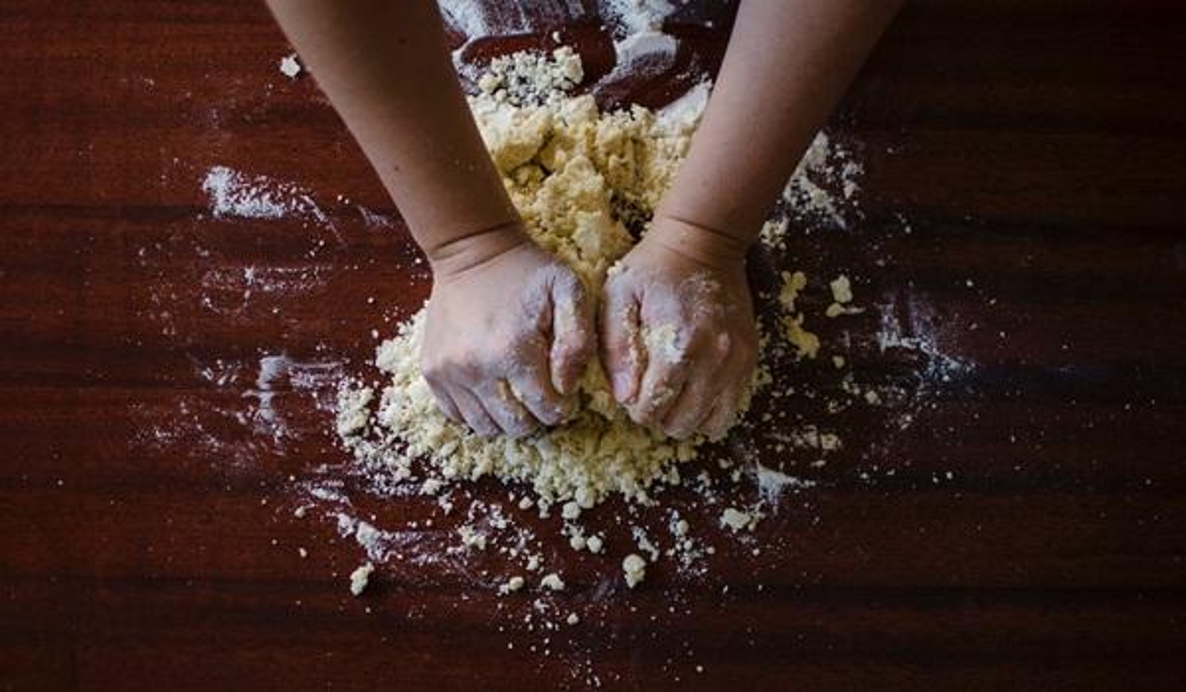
| depth at the crumbly dough located at (588, 234) | 0.845m. |
| the point at (1001, 513) to the crumbly dough located at (588, 234) straight line | 0.259m. |
| the point at (485, 445) z-depth | 0.850m. |
| depth to the point at (593, 236) | 0.845m. |
| straight-line distance the point at (485, 445) to the point at (872, 157) | 0.268m. |
| camera range to the point at (1001, 513) | 0.862m. |
